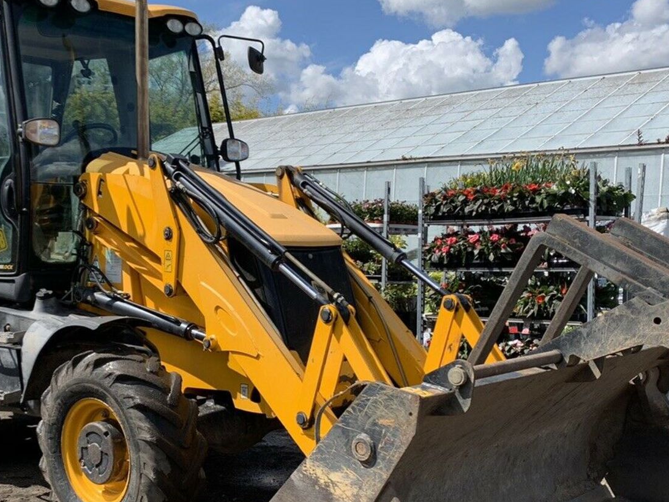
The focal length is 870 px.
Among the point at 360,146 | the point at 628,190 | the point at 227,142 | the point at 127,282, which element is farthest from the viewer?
the point at 360,146

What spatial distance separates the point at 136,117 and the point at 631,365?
10.2 ft

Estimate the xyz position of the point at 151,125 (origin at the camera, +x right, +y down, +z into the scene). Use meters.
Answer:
(-1.19, -0.82, 5.68)

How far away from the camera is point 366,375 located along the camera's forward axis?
12.7ft

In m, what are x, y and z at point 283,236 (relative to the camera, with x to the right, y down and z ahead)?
(-0.26, -0.07, 4.43)

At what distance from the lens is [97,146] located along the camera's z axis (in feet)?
17.1

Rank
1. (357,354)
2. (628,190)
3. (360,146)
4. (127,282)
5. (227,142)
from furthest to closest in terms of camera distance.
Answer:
1. (360,146)
2. (628,190)
3. (227,142)
4. (127,282)
5. (357,354)

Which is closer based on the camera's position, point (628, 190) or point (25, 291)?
point (25, 291)

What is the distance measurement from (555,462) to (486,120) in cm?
1621

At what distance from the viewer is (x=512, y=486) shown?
4.25m

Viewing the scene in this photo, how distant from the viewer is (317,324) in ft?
12.8

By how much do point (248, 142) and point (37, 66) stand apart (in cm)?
2120

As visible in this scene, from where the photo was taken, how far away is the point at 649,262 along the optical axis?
3.56m

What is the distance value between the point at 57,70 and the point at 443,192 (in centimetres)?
547

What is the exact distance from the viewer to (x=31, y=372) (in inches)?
182

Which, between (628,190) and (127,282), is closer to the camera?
(127,282)

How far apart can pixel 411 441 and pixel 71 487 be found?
218cm

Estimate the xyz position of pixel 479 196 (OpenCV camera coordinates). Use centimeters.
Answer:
(151, -56, 951)

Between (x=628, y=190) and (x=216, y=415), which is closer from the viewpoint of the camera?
(x=216, y=415)

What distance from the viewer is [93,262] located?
16.5 feet

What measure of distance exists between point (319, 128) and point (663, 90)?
8.91 metres

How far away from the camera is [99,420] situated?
4370mm

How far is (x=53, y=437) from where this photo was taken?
441cm
